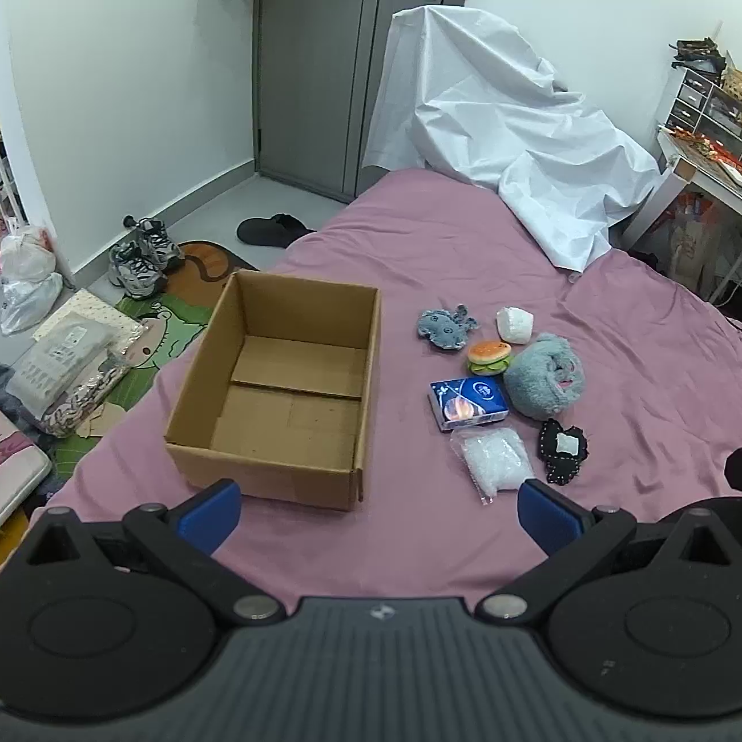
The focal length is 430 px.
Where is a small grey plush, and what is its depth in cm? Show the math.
Pixel: (447, 328)
Endpoints: (425, 310), (466, 335)
Size in pixels = √((466 - 425)² + (335 - 310)²) = 48 px
Real size ≈ 5.8 cm
Depth = focal length · real size / size in pixels = 430 · 5.8 / 48 = 52.0 cm
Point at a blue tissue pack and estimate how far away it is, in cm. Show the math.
Pixel: (472, 400)
Endpoints: (432, 408), (502, 394)
Size in pixels = √((502 - 432)² + (408 - 394)²) = 71 px
Real size ≈ 7.6 cm
Depth = focal length · real size / size in pixels = 430 · 7.6 / 71 = 46.0 cm
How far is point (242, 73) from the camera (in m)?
1.213
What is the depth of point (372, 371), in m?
0.358
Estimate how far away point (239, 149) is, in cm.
145.7
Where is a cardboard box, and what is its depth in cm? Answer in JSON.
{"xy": [273, 408], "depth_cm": 41.9}
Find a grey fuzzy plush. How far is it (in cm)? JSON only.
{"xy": [543, 379], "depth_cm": 40.0}
